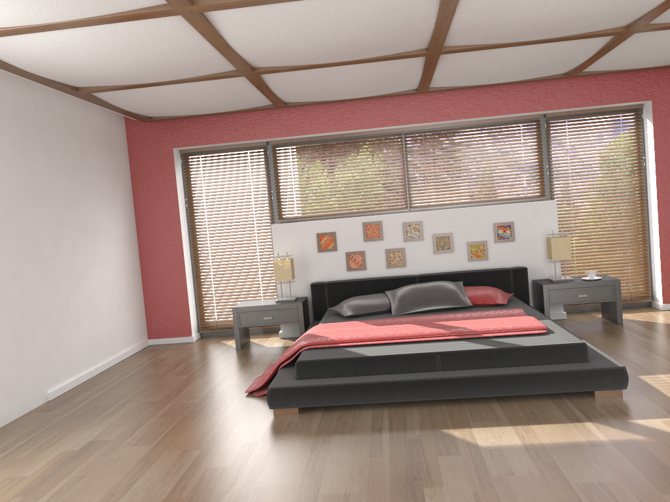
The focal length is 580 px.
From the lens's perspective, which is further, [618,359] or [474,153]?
[474,153]

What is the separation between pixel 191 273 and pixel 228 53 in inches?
124

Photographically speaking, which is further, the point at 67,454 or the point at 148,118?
the point at 148,118

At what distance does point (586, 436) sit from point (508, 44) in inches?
108

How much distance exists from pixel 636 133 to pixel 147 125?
16.8ft

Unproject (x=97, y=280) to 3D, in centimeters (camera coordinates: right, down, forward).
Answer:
(-220, 27, 537)

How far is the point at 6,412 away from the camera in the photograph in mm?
3987

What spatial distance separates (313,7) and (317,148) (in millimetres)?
3136

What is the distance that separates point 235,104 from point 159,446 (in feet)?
10.6

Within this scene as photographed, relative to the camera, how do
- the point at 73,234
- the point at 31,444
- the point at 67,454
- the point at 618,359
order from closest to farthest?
1. the point at 67,454
2. the point at 31,444
3. the point at 618,359
4. the point at 73,234

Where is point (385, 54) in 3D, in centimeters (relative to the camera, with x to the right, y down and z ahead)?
(37, -144, 424)

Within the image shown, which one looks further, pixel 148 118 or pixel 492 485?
pixel 148 118

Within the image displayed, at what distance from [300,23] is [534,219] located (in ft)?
11.4

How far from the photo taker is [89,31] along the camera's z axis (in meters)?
3.20

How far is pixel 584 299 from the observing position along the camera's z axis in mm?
5402

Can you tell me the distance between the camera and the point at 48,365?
14.8 ft

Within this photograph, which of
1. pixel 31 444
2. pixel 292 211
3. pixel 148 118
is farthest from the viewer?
pixel 292 211

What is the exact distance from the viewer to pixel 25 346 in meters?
4.25

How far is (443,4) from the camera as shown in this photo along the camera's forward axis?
10.7 feet

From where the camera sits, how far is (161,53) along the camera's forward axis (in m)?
3.63

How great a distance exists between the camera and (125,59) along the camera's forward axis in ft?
12.0

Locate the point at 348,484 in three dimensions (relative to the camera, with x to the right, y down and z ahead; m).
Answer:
(0.06, 1.07, 2.66)

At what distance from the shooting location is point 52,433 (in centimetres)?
372
